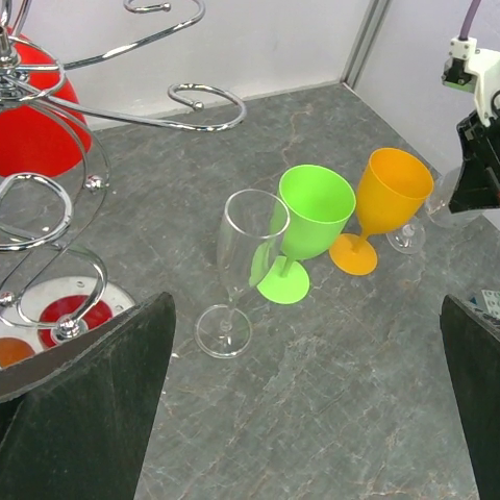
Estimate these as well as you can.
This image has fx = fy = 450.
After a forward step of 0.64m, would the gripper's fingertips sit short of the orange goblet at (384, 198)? no
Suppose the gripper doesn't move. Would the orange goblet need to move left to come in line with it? yes
